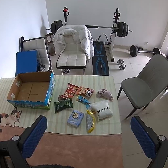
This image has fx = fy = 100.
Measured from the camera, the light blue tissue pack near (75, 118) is 56.2 cm away.
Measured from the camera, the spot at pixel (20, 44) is 107.5 cm away.
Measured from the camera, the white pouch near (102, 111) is 55.7 cm away.
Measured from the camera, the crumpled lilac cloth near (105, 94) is 64.7 cm away.
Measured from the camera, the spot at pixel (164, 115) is 116.9 cm away.
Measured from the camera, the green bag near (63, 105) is 59.7 cm away.
